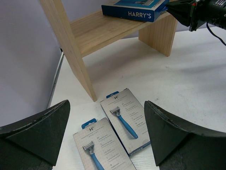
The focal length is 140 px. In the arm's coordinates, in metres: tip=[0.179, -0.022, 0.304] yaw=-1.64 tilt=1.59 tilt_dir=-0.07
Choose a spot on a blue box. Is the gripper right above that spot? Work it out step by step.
Blue box: at (136, 9)
Where the gripper would land: (123, 160)
Offset right in the picture ≈ 0.065 m
Offset up in the picture ≈ 0.352 m
Picture right, in the arm's axes = (cos(yaw), sin(yaw)) = (cos(-1.64), sin(-1.64)) = (-0.069, -0.998)
Picture up, in the arm's axes = (-sin(yaw), cos(yaw)) = (0.998, -0.069)
Move = offset right × picture right + offset up × picture up = 0.065 × (-0.069, -0.998) + 0.352 × (0.998, -0.069) = (0.347, -0.089) m
New position = tip + move = (0.179, -0.022) + (0.347, -0.089) = (0.526, -0.111) m
Distance to move = √(0.347² + (-0.089)²) = 0.358 m
Lined up (within 0.02 m)? 0.358 ≥ 0.02, so no
